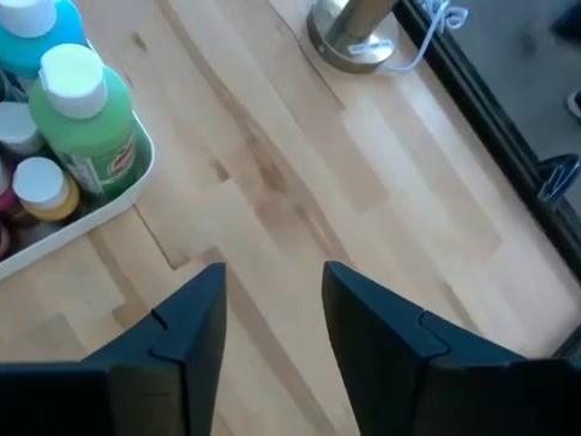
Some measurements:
Prompt: Scanning sideways across the image, starting from which edge, left or right, would the white cap at (72,74) turn up sooner?
Response: left

Prompt: Were the photo reflected across its vertical midline, where would the white cap at (72,74) end up, left or right?
Response: right

